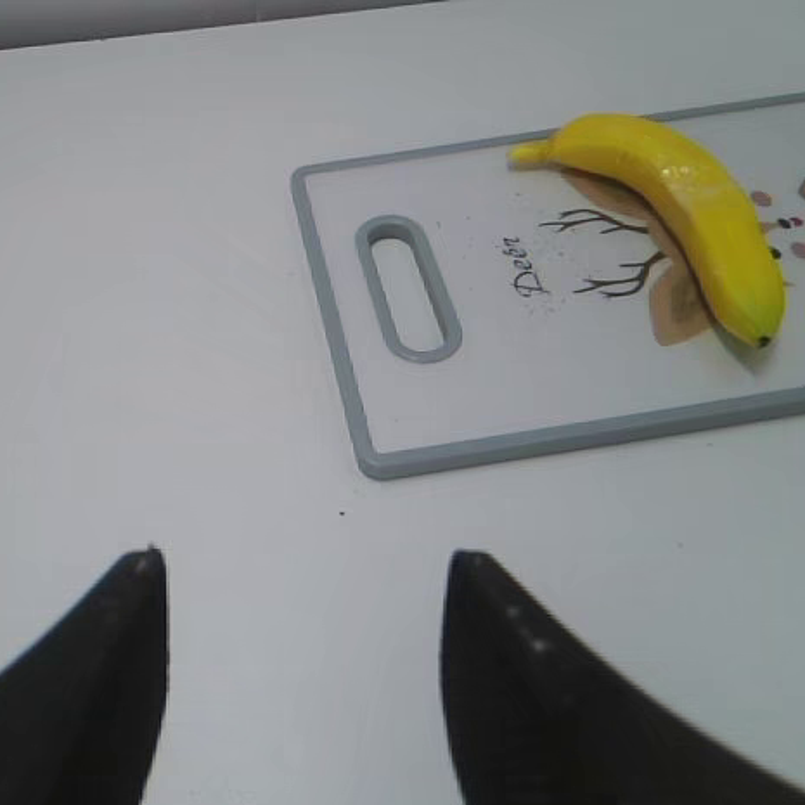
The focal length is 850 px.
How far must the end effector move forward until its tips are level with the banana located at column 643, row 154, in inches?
15.2 in.
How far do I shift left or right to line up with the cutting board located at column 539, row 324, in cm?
Right: 12.4 cm.
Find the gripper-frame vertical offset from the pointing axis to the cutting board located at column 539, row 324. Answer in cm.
Down: 4.9 cm.
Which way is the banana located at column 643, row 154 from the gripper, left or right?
Right.
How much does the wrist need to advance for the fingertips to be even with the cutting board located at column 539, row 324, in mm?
320 mm.
